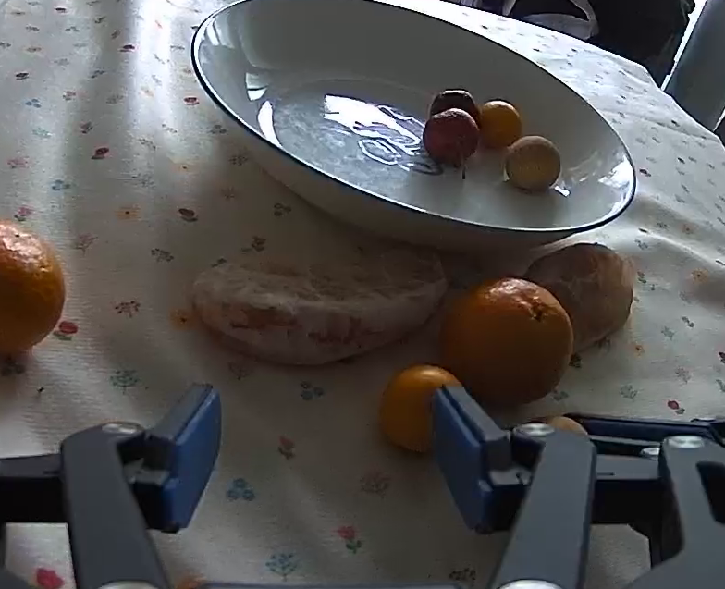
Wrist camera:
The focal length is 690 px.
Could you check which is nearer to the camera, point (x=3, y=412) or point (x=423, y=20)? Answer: point (x=3, y=412)
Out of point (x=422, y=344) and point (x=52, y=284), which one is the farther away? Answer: point (x=422, y=344)
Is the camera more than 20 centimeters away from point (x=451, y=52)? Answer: yes
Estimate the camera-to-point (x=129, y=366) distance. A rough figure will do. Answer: 19 centimeters
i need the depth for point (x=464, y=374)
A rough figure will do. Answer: 21 centimeters
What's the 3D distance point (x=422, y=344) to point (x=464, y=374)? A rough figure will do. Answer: 3 centimeters
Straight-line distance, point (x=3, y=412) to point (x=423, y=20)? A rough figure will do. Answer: 31 centimeters
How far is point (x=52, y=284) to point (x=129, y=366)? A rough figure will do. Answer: 3 centimeters
